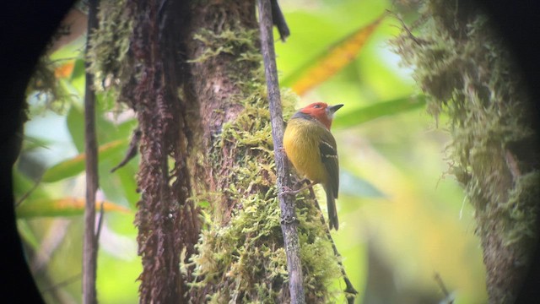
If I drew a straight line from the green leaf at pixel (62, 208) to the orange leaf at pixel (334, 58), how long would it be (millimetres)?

around 261 millimetres

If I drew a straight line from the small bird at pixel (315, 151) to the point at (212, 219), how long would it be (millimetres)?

around 88 millimetres

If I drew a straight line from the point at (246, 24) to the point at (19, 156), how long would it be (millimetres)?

around 229 millimetres

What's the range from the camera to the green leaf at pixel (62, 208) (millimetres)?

around 619 millimetres

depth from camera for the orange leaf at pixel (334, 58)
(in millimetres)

around 558 millimetres

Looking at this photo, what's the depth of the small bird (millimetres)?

around 522 millimetres

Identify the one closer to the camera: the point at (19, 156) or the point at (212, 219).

the point at (212, 219)

